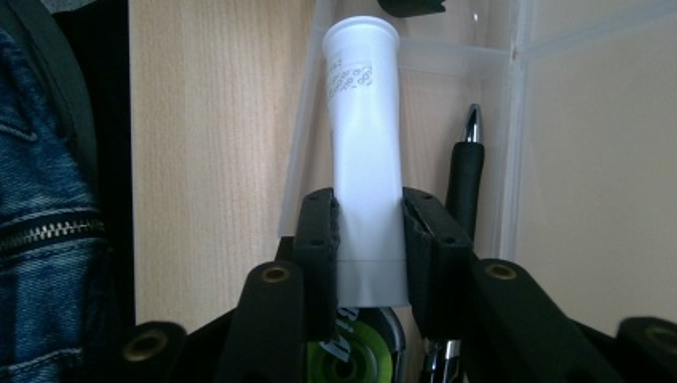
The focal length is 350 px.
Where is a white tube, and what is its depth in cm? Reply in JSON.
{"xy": [363, 150], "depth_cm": 8.7}
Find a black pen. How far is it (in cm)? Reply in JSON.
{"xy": [465, 174], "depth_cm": 12.3}
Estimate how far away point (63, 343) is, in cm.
14.2
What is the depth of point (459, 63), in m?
0.14
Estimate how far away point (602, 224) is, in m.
0.13
